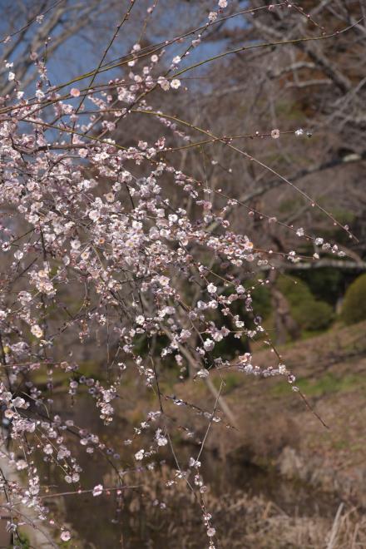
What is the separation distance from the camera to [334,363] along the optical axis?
40.7ft

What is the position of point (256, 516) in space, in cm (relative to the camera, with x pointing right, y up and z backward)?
(82, -270, -691)

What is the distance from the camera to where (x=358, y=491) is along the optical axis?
7273 millimetres

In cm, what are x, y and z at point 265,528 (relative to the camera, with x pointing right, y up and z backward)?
(85, -261, -636)

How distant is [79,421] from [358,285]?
8242mm

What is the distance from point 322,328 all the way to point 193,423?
26.2ft

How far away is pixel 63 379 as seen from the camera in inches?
682

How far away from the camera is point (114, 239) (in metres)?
2.10

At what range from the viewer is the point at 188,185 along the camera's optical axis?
254 centimetres

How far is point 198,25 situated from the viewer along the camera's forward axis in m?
8.46

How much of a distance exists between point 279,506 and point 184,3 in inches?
280

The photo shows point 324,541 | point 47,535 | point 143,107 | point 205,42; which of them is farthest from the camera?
point 205,42

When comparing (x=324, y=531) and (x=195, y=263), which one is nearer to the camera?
(x=195, y=263)

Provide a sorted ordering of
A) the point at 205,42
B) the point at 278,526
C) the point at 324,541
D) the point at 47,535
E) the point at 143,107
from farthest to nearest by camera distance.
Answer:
the point at 205,42 > the point at 278,526 > the point at 324,541 > the point at 143,107 > the point at 47,535

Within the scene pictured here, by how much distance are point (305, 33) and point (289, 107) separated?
635cm

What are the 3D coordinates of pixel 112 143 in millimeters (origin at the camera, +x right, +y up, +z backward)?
(-243, 453, -2145)

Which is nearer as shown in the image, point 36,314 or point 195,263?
point 195,263

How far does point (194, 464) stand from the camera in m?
2.39

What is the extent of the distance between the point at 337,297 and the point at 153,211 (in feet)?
55.1

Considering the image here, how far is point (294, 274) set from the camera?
16500 mm

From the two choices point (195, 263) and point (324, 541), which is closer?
point (195, 263)

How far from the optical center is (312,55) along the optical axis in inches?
285

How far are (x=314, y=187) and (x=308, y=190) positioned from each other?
20cm
